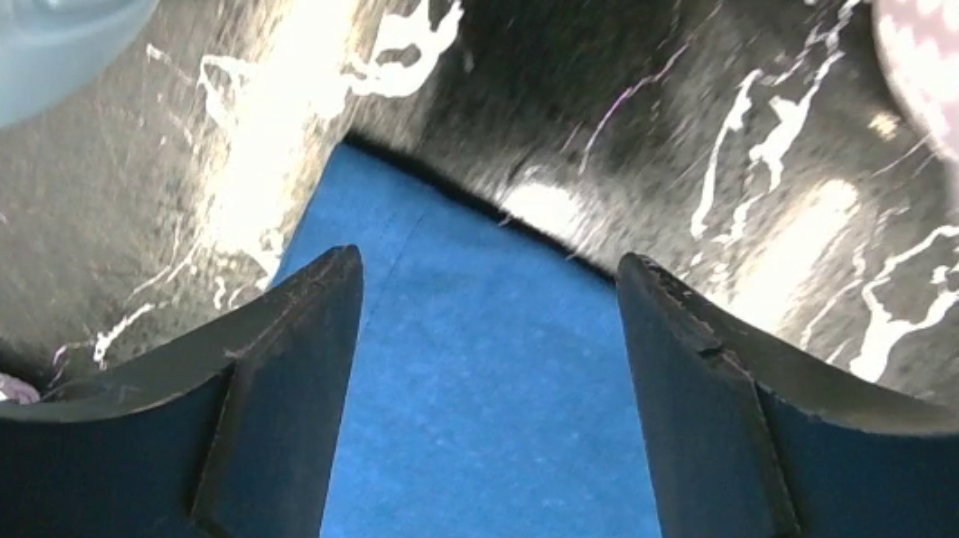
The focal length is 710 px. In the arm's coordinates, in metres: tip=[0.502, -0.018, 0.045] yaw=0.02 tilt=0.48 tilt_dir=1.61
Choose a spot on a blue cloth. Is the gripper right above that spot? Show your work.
Blue cloth: pixel (490, 477)
Spot straight below the gripper: (493, 206)
Offset right in the picture ≈ -0.001 m
Offset up in the picture ≈ -0.091 m
Picture right, in the arm's axes = (cos(yaw), sin(yaw)) = (cos(0.02), sin(0.02)) = (1.000, 0.020)
Picture up, in the arm's axes = (-sin(yaw), cos(yaw)) = (-0.020, 1.000)
Move = offset right × picture right + offset up × picture up = -0.001 × (1.000, 0.020) + (-0.091) × (-0.020, 1.000) = (0.001, -0.091) m
Target = tip + move = (0.502, -0.018) + (0.001, -0.091) = (0.503, -0.109) m
Distance to move = √(0.001² + (-0.091)²) = 0.091 m
Lined up (within 0.02 m)? 0.091 ≥ 0.02, so no
